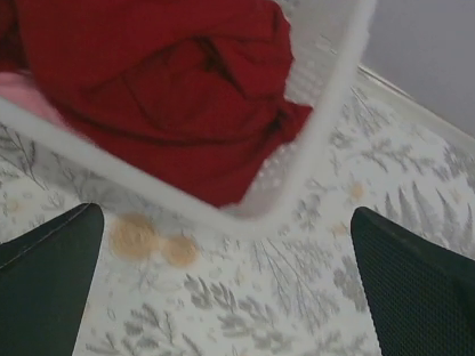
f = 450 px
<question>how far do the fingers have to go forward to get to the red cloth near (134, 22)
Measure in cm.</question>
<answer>19.2 centimetres</answer>
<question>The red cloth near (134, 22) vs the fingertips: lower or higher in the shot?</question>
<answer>higher</answer>
